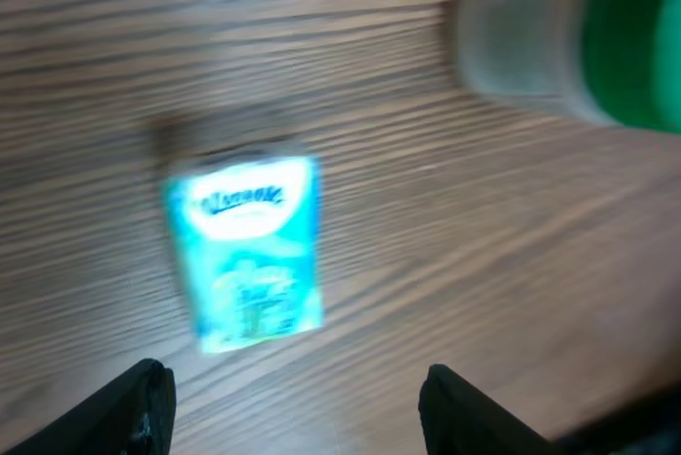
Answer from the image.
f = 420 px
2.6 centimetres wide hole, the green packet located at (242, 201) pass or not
No

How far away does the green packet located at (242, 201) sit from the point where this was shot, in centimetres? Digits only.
14

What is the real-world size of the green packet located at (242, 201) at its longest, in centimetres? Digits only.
8

